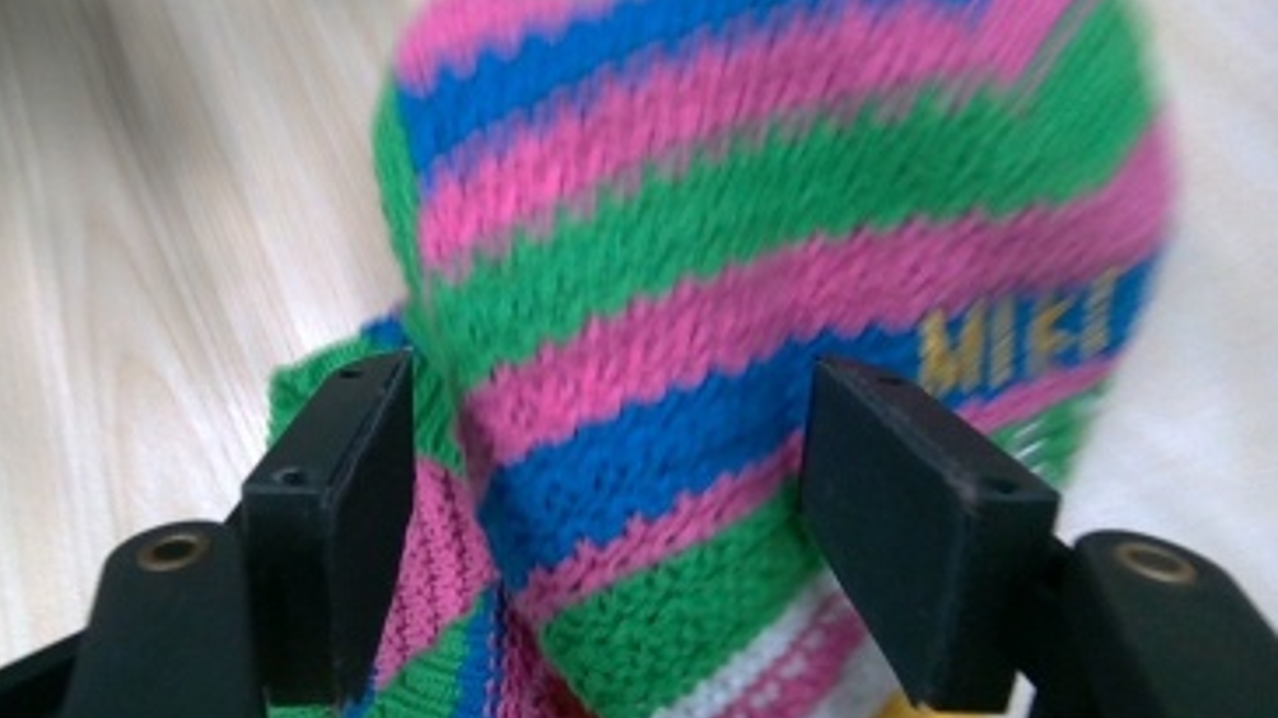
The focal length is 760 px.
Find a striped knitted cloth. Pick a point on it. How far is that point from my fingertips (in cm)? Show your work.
Where the fingertips would meet: at (595, 394), depth ~ 11.2 cm
Striped knitted cloth: at (761, 148), depth ~ 11.8 cm
Forward = object depth - fingertip depth = 11.8 - 11.2 = 0.6 cm
Right of the fingertips ~ 2.6 cm
Down from the fingertips ~ -3.8 cm
Straight-line distance = sqrt(forward**2 + right**2 + down**2) = sqrt(0.6**2 + 2.6**2 + (-3.8)**2) = 4.6 cm
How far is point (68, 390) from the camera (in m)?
0.170
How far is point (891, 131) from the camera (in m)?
0.119
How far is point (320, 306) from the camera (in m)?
0.164
